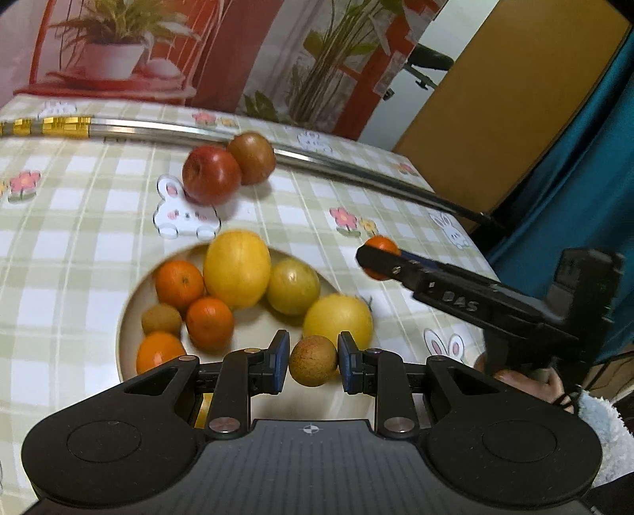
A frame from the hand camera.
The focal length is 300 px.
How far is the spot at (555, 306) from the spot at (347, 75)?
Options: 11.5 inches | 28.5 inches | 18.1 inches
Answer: 28.5 inches
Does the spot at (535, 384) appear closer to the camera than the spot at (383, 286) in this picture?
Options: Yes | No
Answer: Yes
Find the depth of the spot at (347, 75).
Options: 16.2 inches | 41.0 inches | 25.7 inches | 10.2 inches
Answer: 25.7 inches
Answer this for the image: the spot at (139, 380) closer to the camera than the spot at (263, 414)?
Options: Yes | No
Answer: Yes
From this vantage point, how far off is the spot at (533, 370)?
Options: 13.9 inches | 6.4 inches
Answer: 6.4 inches
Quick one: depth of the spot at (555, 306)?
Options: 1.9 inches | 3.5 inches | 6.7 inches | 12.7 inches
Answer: 6.7 inches
